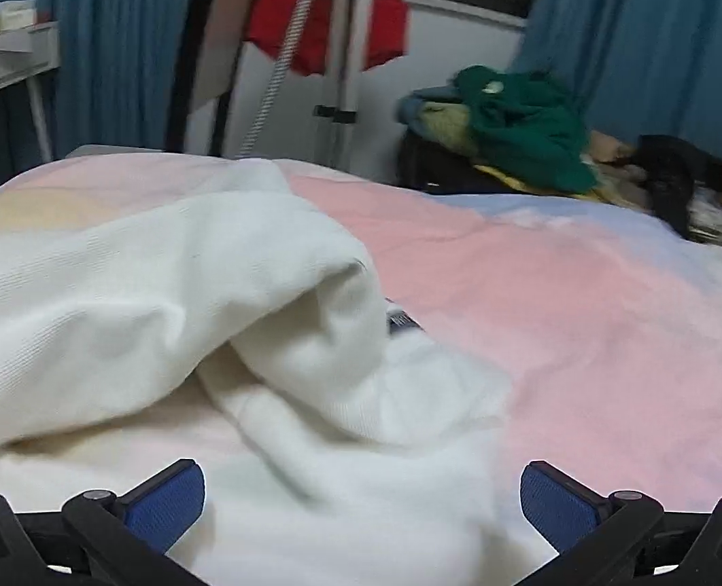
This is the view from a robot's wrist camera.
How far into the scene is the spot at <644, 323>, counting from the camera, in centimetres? 39.6
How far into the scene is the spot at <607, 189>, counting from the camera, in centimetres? 120.7
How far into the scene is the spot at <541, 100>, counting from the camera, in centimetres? 124.7
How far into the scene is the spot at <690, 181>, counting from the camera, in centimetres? 112.8
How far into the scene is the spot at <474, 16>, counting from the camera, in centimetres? 141.1
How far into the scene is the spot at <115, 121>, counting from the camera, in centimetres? 156.2
